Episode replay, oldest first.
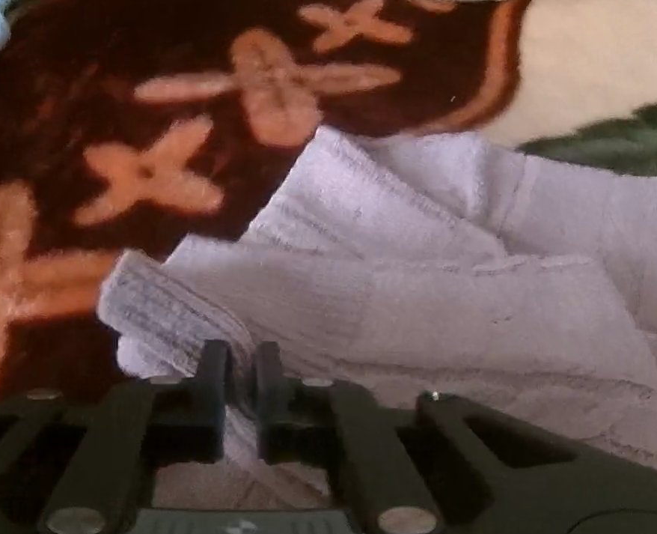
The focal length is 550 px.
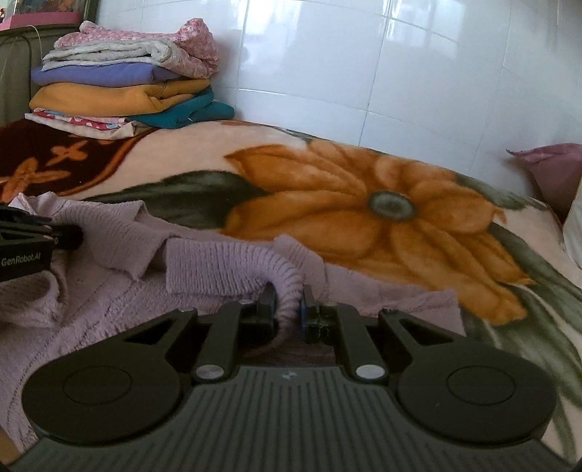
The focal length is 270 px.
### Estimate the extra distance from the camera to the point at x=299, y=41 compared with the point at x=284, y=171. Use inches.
Approximately 4.8 inches.

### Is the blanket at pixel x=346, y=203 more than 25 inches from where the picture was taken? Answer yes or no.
No.

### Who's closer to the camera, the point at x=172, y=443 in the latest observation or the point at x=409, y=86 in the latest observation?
The point at x=172, y=443 in the latest observation.

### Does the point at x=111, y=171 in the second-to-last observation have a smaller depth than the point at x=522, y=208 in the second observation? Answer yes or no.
Yes.

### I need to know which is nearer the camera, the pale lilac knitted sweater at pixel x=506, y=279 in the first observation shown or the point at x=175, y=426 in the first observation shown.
The point at x=175, y=426 in the first observation shown.

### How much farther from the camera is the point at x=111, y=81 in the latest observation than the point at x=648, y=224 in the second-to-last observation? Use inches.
5.9 inches.

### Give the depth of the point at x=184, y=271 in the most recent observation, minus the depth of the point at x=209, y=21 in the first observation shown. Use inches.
-11.6 inches.

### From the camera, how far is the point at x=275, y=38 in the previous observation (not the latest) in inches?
Approximately 16.8 inches.

